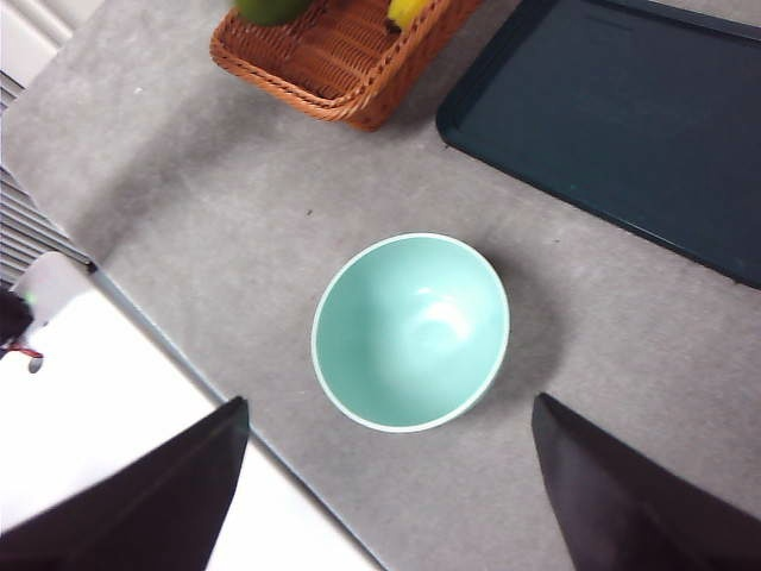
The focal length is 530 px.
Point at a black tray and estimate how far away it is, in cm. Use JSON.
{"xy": [620, 106], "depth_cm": 37.4}
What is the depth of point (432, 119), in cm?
43.1
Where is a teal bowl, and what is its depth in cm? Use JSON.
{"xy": [410, 327], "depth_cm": 36.9}
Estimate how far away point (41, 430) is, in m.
0.450
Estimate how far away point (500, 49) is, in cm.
42.8
